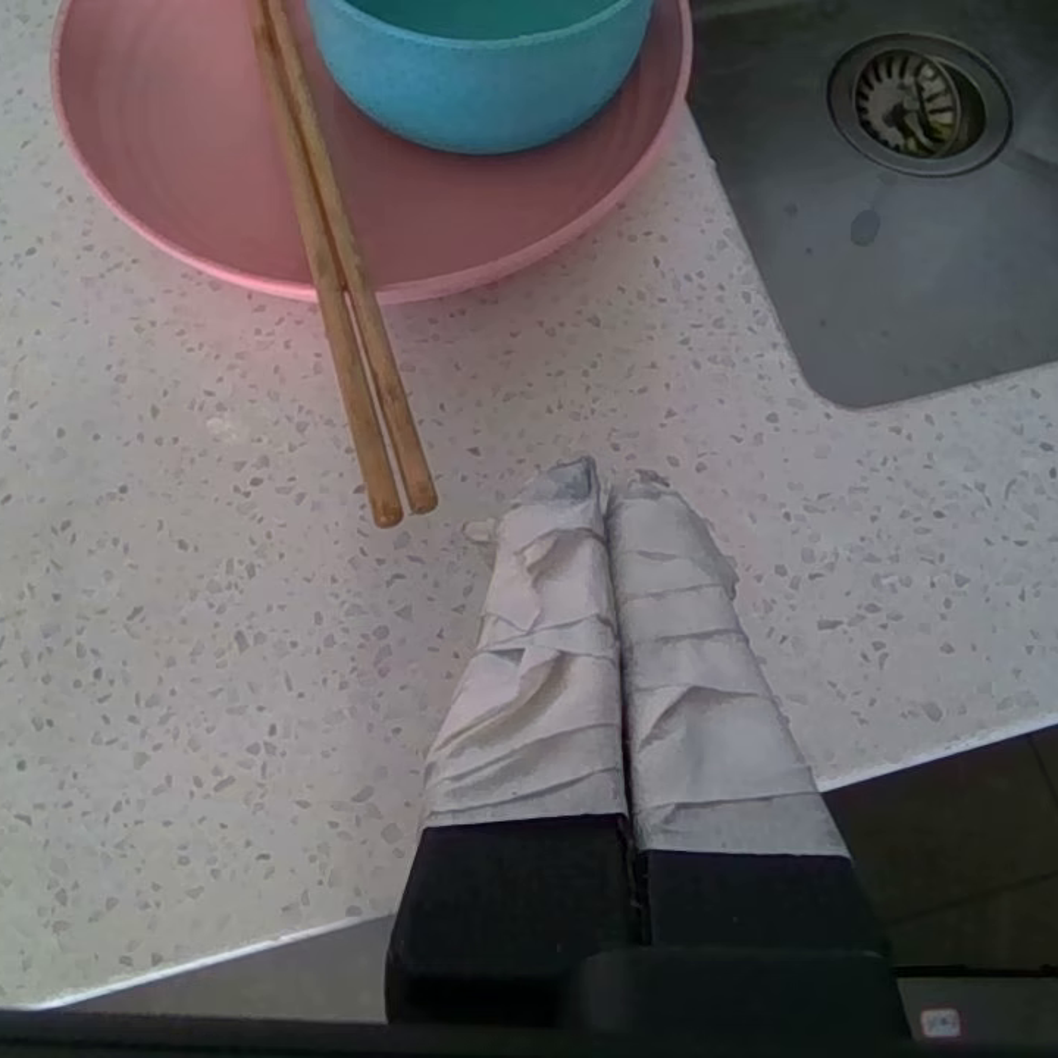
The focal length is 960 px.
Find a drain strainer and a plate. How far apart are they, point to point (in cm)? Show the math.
Drain strainer: at (919, 97), depth ≈ 32.4 cm
Plate: at (462, 218), depth ≈ 29.8 cm
Gap across the image ≈ 16.3 cm
Depth gap = 32.4 - 29.8 = 2.6 cm
Straight-line distance = √(gap across the image² + depth gap²) = √(16.3² + 2.6²) = 16.5 cm
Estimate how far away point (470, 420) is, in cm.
28.1
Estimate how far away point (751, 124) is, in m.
0.320
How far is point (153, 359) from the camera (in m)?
0.295
